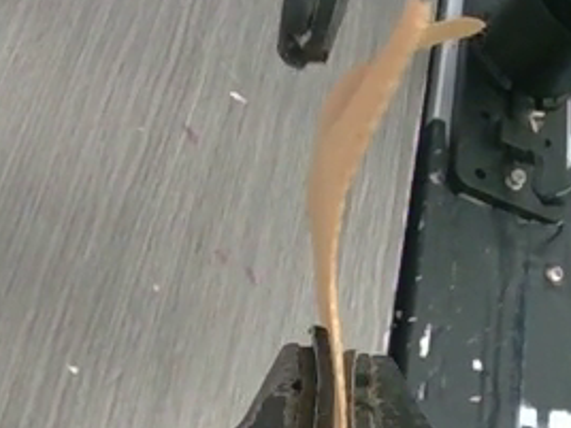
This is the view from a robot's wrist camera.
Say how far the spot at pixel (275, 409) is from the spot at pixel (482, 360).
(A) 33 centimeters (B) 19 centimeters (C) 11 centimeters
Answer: A
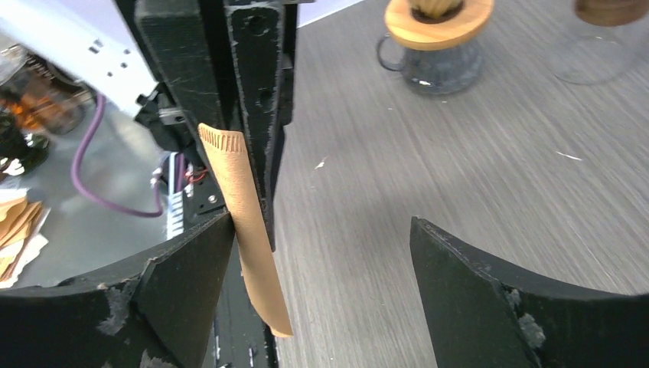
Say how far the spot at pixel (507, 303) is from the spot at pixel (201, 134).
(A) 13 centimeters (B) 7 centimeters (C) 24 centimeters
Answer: A
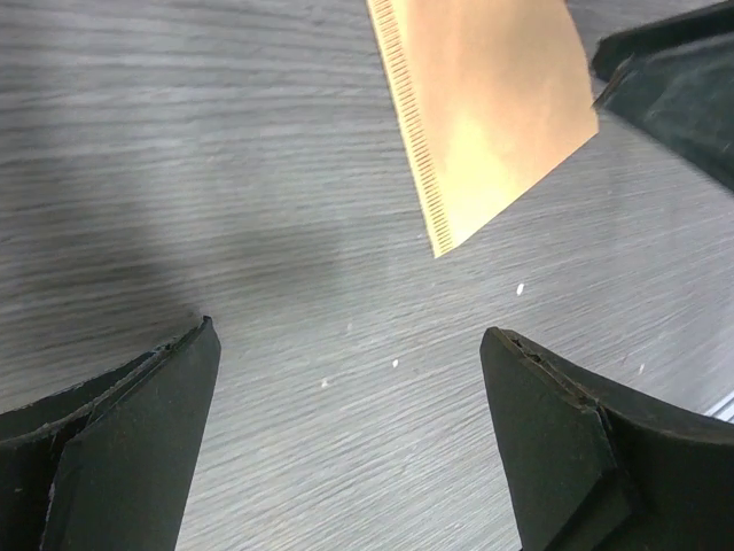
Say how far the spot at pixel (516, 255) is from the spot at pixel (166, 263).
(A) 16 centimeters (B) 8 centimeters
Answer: A
